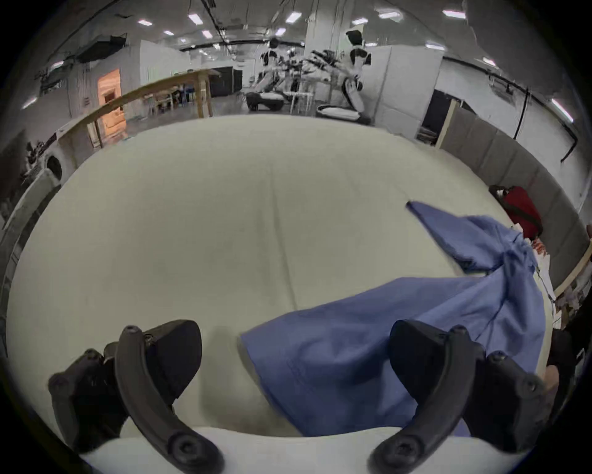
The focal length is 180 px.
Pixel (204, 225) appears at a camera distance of 155 millimeters.
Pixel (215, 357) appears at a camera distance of 84 millimeters.
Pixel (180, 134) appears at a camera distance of 380 millimeters.
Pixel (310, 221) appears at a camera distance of 175 millimeters.
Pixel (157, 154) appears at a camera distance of 279 millimeters.
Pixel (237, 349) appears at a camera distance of 90 millimeters.
